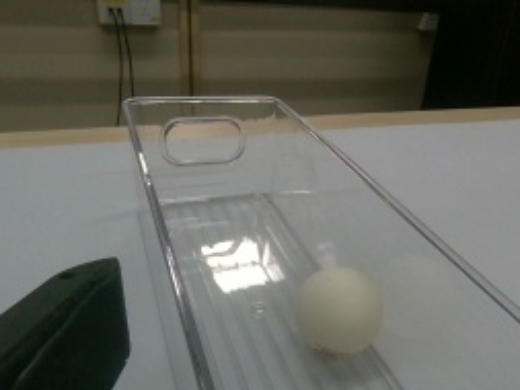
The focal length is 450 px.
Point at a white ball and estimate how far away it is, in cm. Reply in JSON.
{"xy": [340, 304], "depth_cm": 19.4}
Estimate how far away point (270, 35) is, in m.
1.457
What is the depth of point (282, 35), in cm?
147.1
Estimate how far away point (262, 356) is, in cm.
21.2
